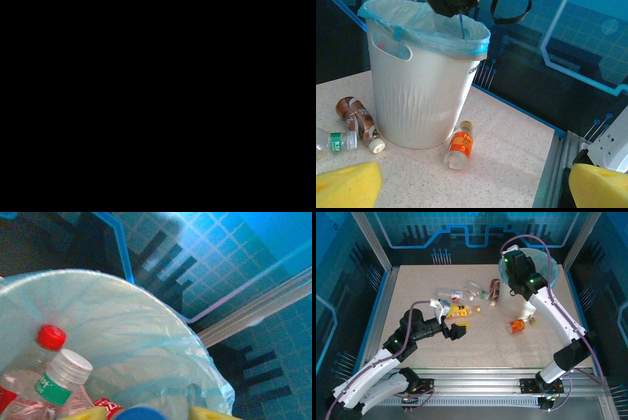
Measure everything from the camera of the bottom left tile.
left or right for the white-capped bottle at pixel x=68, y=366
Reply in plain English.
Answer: Horizontally, the white-capped bottle at pixel x=68, y=366 is offset from the gripper to the left.
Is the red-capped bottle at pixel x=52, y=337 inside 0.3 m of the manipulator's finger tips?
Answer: yep
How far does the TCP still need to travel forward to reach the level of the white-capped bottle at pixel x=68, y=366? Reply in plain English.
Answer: The along-axis distance from the fingertips to the white-capped bottle at pixel x=68, y=366 works out to 0.100 m.
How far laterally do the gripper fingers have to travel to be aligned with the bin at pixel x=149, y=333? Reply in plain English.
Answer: The sideways correction needed to align the end effector with the bin at pixel x=149, y=333 is 0.005 m to the right.
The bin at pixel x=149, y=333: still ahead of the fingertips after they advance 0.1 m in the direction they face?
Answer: yep
